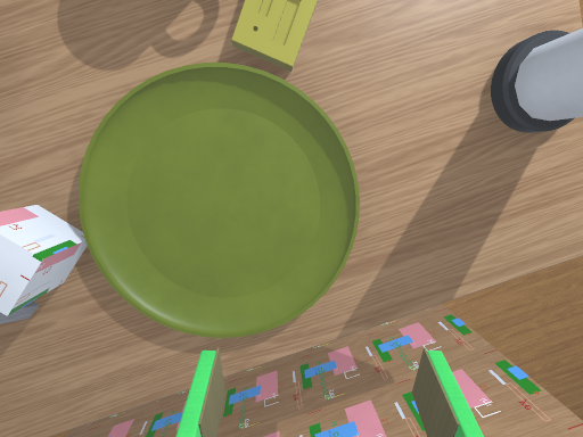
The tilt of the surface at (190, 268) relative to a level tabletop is 0°.
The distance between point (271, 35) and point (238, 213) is 16.2 centimetres.
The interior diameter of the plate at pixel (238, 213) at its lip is 25.0 centimetres.
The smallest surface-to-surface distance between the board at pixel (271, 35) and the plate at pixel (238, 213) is 1.4 centimetres.
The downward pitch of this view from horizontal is 79°.
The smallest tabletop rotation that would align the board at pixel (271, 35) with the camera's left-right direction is 69°.
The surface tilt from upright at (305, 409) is 0°.
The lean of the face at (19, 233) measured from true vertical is 0°.
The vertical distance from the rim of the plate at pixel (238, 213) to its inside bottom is 1.6 centimetres.
